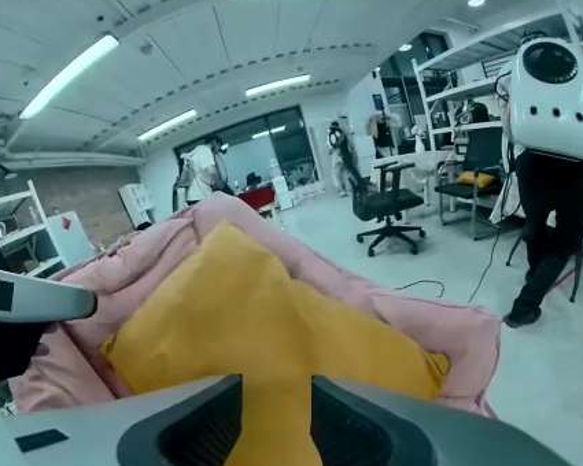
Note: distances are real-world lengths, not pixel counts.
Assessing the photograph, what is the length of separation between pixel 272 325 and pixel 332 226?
2.614m

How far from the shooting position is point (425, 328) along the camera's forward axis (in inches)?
10.69

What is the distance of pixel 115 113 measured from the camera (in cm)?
262.9

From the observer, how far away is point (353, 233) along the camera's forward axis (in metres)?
2.385

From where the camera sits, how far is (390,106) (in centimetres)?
536.4

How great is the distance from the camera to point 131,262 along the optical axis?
0.350m

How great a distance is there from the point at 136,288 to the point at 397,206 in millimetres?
1732

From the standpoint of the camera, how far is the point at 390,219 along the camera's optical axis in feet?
6.055

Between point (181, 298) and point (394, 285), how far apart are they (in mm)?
1369

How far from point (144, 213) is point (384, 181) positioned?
475.2 cm

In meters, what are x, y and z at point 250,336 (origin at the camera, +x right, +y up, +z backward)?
(-0.055, -0.139, -0.253)

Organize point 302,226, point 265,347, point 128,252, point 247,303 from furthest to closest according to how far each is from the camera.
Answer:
1. point 302,226
2. point 128,252
3. point 247,303
4. point 265,347

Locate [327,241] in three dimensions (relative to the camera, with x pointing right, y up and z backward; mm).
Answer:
(402, -95, -2347)

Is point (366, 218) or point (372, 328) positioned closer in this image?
point (372, 328)

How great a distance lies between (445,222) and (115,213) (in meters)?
5.456

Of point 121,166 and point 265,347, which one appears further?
point 121,166

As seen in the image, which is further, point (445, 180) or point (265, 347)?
point (445, 180)

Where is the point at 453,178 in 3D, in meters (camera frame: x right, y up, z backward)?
(1.913, 0.714, -2.206)

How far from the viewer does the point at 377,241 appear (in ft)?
5.840

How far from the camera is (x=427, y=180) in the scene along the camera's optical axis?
7.056 ft

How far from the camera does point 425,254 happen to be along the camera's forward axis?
5.191 feet

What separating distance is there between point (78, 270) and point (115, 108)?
3.859 m

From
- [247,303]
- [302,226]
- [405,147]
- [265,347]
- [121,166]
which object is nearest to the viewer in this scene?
[265,347]
